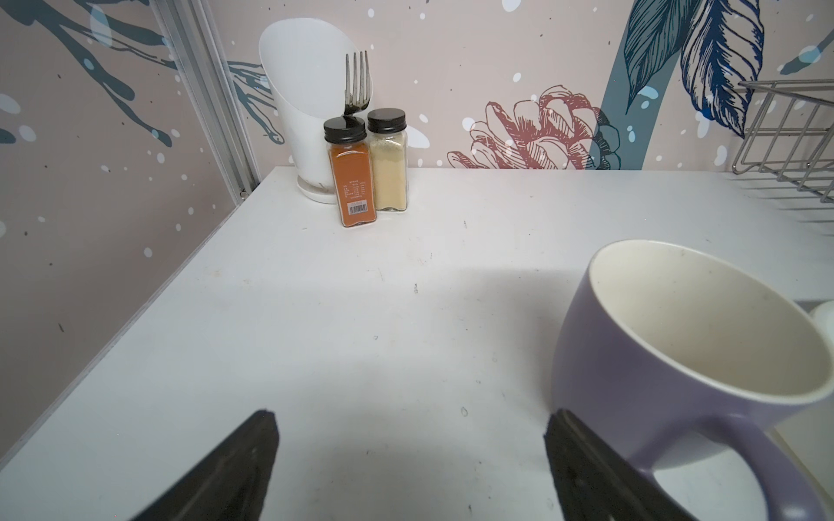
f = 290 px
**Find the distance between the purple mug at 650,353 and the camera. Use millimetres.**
106 millimetres

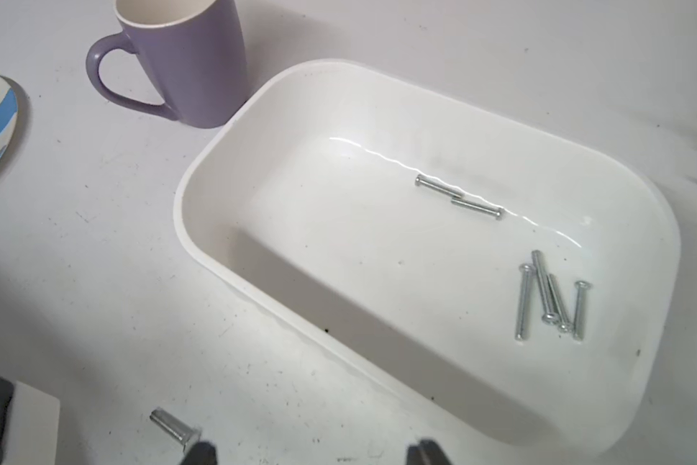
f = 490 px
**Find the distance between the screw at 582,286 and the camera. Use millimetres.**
280 millimetres

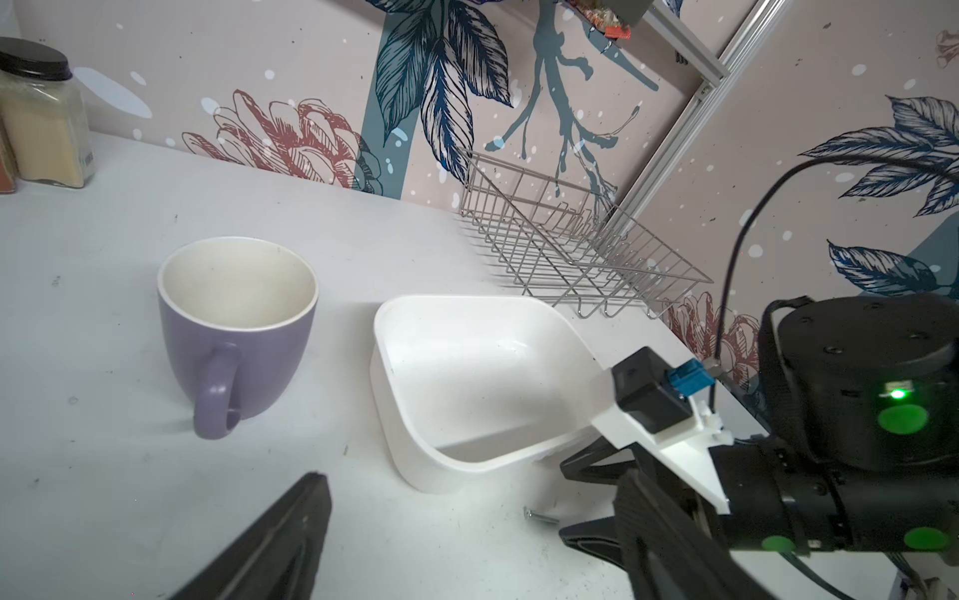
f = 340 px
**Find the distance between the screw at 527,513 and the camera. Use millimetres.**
284 millimetres

